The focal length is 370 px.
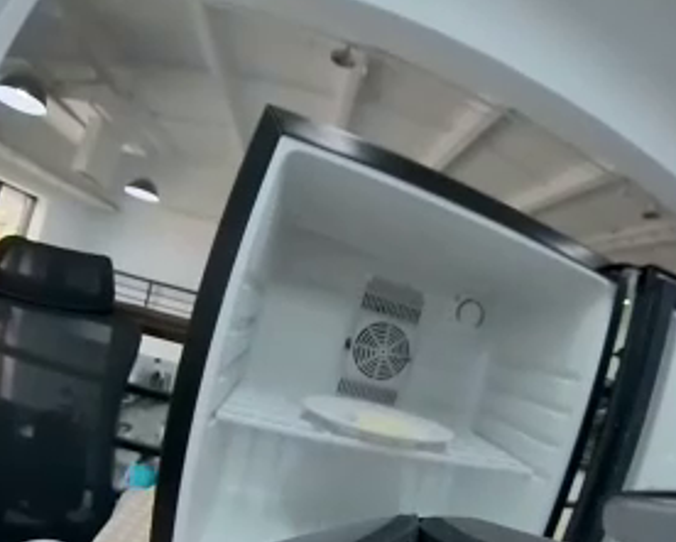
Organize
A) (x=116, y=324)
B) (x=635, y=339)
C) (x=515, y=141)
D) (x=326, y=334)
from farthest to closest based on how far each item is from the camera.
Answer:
(x=515, y=141)
(x=116, y=324)
(x=326, y=334)
(x=635, y=339)

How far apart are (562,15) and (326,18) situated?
97.9 centimetres

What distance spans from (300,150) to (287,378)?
0.994 feet

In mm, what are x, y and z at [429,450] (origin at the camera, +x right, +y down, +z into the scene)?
(91, 182, 340)

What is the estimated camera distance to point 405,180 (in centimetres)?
31.4

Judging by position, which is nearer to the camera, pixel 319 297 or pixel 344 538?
pixel 344 538

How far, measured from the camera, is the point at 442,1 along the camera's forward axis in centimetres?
120.9

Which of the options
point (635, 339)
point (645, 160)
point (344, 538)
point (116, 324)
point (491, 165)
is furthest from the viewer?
point (491, 165)

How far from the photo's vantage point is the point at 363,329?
49.8cm

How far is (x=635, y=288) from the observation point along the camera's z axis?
1.031 ft

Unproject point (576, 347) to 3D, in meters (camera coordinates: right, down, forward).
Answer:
(0.268, 0.080, 0.355)

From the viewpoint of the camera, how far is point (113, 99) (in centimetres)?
414.8

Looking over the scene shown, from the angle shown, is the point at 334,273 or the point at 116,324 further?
the point at 116,324

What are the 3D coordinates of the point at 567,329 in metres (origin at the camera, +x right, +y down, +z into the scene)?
(0.270, 0.064, 0.380)

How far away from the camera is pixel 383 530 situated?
0.09 m

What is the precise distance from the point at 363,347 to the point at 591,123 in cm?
145.6

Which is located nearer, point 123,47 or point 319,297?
point 319,297

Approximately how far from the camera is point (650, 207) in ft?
9.79

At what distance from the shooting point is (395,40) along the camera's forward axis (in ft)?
4.23

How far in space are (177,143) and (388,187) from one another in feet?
16.34

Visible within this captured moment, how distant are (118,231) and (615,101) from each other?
508.3cm

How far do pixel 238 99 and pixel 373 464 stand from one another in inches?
162.18

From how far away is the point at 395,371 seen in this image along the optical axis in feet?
1.64
